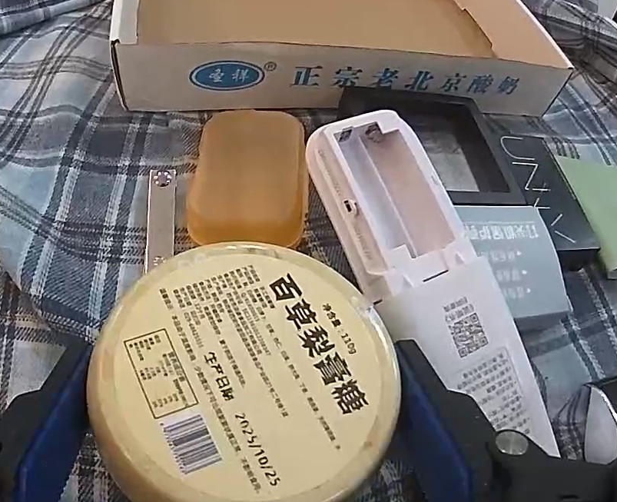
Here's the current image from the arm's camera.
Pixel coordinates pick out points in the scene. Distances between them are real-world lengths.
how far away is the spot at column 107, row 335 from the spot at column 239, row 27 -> 20.9 cm
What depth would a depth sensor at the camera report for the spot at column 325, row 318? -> 10.5 cm
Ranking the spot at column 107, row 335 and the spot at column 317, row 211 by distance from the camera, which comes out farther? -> The spot at column 317, row 211
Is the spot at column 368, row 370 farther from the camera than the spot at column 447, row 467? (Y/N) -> Y
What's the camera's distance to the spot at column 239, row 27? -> 24.3 cm
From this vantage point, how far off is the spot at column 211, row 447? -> 8.2 cm
